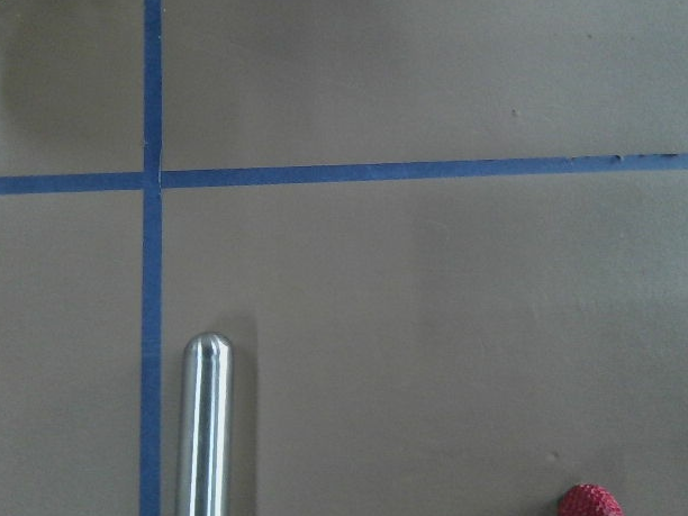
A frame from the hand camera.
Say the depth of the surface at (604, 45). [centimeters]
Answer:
31.4 cm
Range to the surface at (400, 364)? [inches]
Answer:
10.7 in
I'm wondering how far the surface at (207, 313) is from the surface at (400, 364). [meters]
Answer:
0.104 m
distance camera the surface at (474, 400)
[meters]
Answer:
0.273 m
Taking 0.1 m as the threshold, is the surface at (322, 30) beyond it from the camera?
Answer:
yes
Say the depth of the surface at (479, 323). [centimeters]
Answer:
28.0 cm
